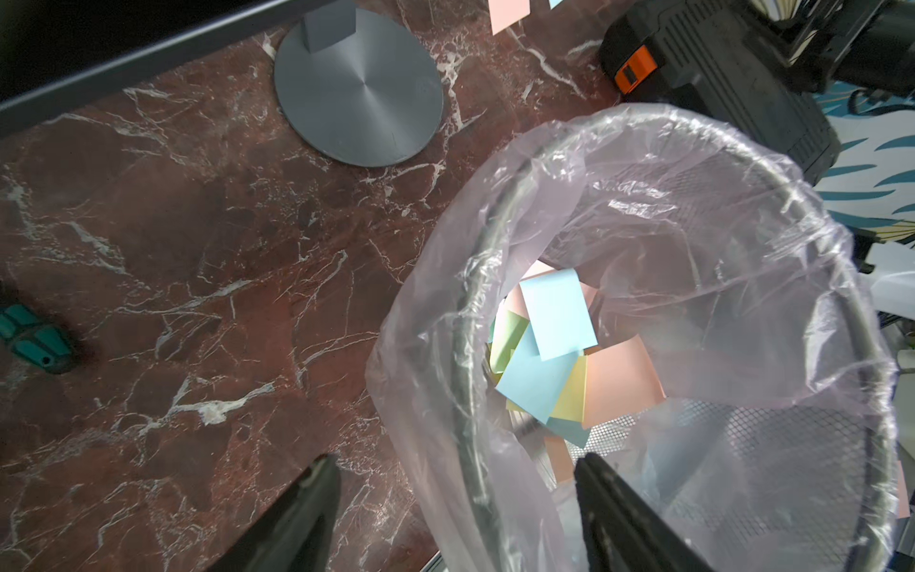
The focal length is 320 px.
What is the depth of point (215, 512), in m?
0.299
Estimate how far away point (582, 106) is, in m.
0.498
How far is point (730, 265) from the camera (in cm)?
20.0
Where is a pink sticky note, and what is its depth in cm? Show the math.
Pixel: (624, 390)
Opposite edges: (585, 394), (653, 367)
Size in the image = √((653 - 585)² + (394 - 367)²) = 73 px
Physical size ≈ 5.9 cm
Depth = focal length · physical size / size in the image = 320 · 5.9 / 73 = 25.9 cm
